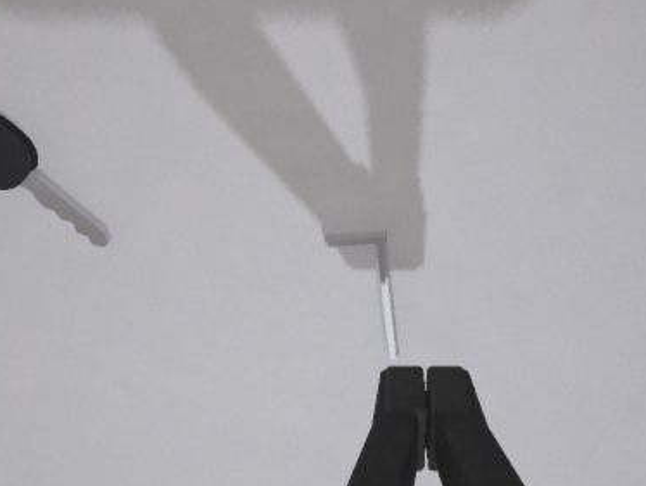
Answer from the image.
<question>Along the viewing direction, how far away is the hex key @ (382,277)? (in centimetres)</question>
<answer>about 16.1 centimetres</answer>
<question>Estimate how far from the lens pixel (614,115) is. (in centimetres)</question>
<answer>about 13.1 centimetres</answer>
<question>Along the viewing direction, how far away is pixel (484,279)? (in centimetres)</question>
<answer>about 16.1 centimetres</answer>
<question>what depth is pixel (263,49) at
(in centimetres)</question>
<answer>about 13.5 centimetres</answer>
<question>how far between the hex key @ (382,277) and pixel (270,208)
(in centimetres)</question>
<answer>about 4.0 centimetres</answer>
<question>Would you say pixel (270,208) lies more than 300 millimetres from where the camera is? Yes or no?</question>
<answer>no</answer>
